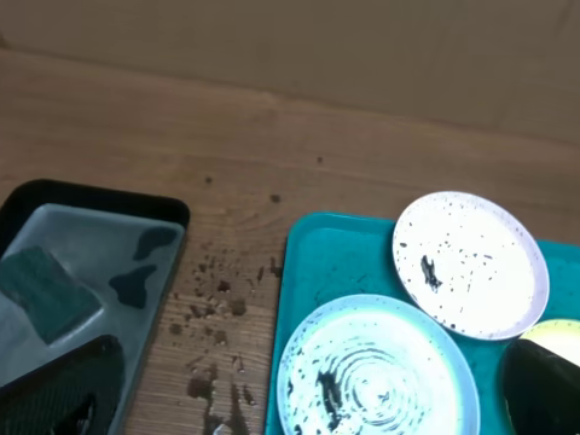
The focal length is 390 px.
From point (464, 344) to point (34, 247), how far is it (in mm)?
448

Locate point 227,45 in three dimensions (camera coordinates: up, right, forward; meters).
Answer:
(0.260, -0.093, 0.599)

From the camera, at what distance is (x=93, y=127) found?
0.555m

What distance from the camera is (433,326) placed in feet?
1.285

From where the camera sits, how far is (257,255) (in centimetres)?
45.2

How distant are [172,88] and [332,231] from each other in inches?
13.89

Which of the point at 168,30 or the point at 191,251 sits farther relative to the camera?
the point at 168,30

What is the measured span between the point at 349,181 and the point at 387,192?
0.053 m

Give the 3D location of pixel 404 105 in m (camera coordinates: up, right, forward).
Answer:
(0.184, 0.188, 0.636)

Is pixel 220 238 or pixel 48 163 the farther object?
pixel 48 163

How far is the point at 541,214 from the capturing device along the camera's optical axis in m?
0.535

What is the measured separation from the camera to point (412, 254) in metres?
0.452

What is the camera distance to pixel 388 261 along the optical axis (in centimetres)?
45.8

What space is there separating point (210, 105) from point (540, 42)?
487 millimetres

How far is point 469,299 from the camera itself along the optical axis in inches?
16.88

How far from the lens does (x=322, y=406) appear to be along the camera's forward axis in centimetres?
35.5

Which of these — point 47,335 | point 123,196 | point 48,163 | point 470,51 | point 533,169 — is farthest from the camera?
point 533,169
